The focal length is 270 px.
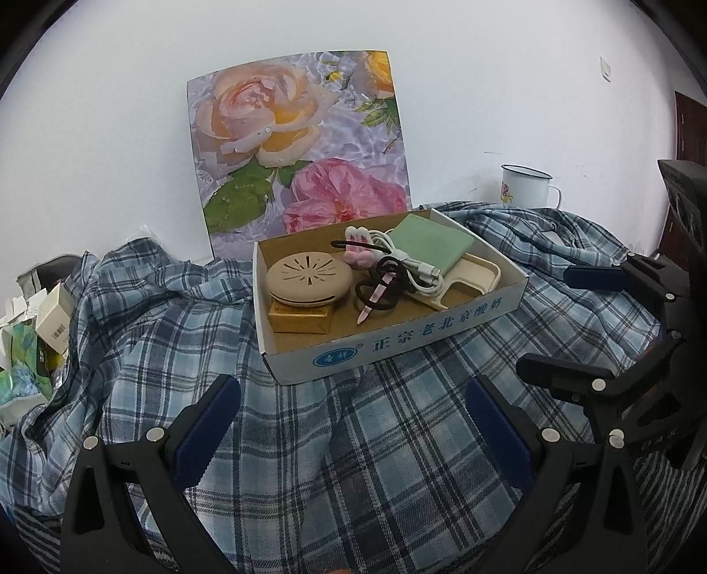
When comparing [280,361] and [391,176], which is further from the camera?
[391,176]

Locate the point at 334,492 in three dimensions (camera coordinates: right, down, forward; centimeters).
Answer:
(-1.1, 11.4, 12.9)

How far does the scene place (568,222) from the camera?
350mm

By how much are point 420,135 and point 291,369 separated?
43.5 cm

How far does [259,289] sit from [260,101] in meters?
0.264

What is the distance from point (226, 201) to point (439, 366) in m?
0.323

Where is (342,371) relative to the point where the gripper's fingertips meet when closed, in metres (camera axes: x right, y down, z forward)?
(-0.008, 0.021, 0.069)

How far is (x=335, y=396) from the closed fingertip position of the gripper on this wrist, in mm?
56

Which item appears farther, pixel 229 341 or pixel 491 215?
pixel 491 215

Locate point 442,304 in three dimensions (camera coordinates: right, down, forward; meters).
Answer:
(0.083, 0.007, 0.244)

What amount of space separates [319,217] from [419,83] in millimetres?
304

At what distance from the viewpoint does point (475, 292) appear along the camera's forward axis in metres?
0.250

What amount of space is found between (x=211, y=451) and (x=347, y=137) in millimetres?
374

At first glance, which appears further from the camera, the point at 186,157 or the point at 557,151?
the point at 557,151

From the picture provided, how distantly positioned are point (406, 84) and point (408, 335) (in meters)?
0.416

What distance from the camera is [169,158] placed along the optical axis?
0.297m

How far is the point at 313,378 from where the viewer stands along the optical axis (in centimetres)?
19.5

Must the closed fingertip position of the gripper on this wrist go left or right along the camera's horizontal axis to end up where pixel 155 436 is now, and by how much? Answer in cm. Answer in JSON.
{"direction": "left", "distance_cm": 6.0}

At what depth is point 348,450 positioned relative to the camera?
152 mm

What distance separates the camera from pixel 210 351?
224mm

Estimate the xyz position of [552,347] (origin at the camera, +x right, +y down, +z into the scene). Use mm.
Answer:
(180, 45, 194)

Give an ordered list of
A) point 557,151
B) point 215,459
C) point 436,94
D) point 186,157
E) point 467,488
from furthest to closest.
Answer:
point 557,151 → point 436,94 → point 186,157 → point 215,459 → point 467,488

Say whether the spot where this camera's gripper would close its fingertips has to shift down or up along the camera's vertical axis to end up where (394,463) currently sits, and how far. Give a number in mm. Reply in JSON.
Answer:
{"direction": "down", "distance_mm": 66}

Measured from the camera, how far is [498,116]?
1.367ft

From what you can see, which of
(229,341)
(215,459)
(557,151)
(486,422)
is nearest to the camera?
(486,422)

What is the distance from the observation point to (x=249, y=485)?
0.123 meters

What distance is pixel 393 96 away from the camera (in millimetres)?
315
